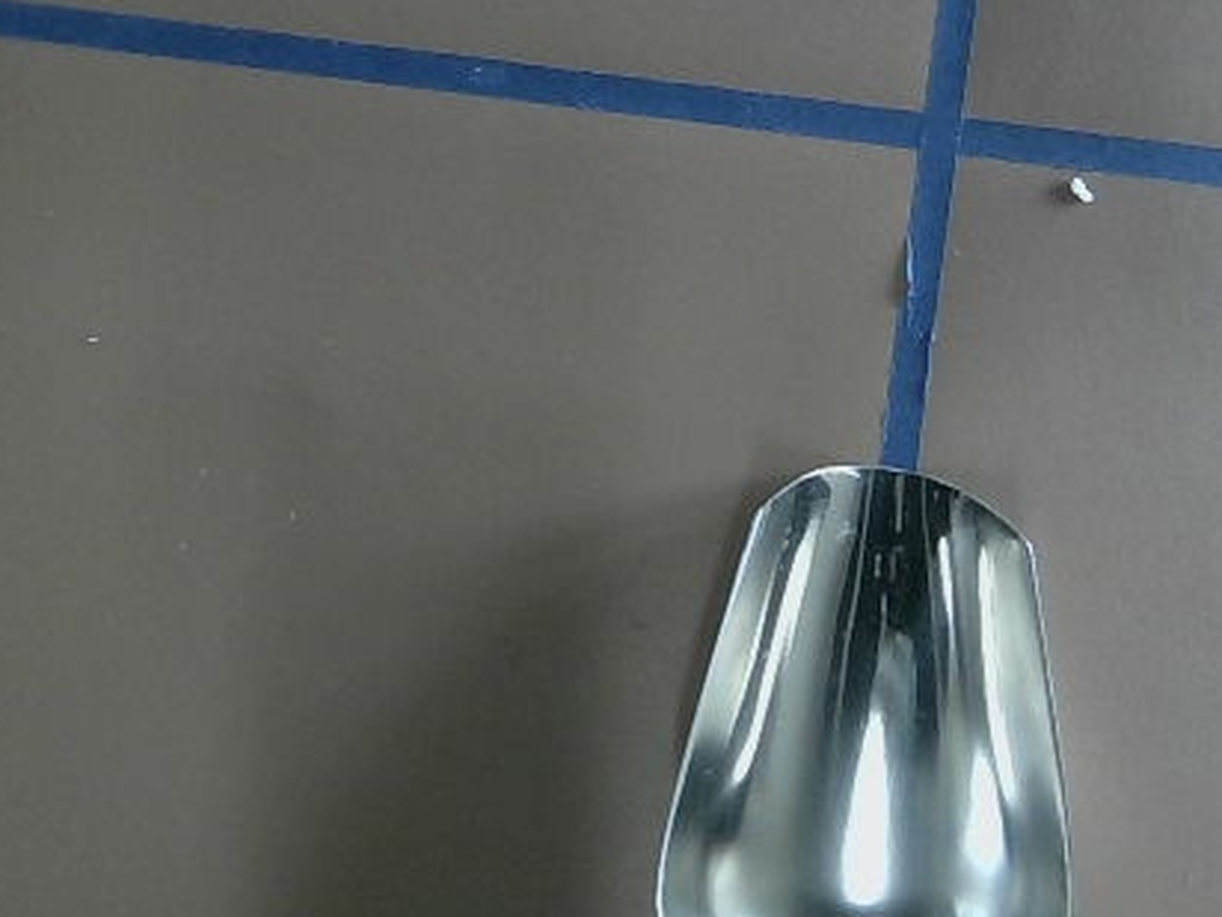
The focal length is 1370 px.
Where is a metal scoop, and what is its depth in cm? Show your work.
Location: (864, 882)
Edge pixels: (683, 765), (1057, 765)
Span in pixels = 1057 - 683 = 374 px
Actual span: about 9.4 cm
Depth = focal length * actual span / span in pixels = 1370 * 9.4 / 374 = 34.4 cm
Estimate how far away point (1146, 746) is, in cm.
36.3
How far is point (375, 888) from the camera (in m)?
0.360
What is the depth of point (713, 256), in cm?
36.4
